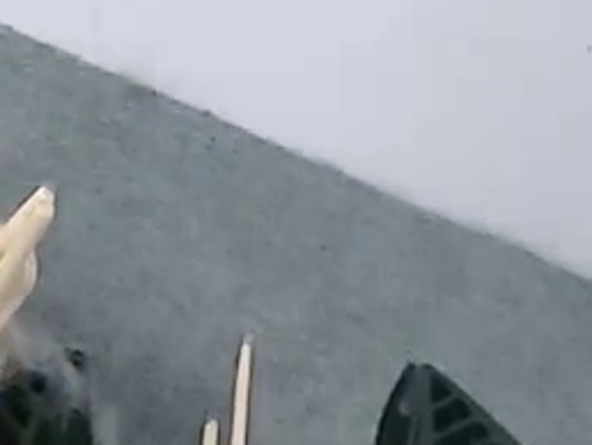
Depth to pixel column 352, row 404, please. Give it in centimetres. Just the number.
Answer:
46.5
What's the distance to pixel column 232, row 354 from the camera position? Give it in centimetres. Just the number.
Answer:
46.3
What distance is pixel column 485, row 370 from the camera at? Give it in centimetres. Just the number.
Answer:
49.9
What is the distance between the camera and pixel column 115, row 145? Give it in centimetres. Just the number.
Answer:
52.5
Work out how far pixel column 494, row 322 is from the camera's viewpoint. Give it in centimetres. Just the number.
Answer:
51.9
